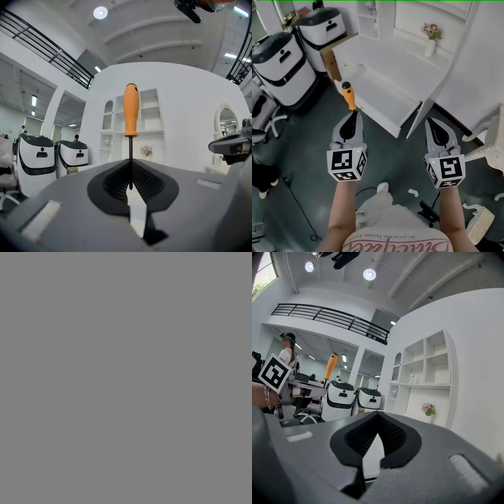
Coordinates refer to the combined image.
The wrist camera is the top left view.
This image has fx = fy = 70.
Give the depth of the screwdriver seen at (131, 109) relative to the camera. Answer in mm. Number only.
116

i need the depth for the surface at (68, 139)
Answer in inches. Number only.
215.9

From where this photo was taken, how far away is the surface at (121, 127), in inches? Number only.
51.2

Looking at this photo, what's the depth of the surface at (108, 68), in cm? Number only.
215.8

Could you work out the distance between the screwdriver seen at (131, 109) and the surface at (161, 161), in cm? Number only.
106.8

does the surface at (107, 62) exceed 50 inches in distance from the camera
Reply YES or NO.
YES

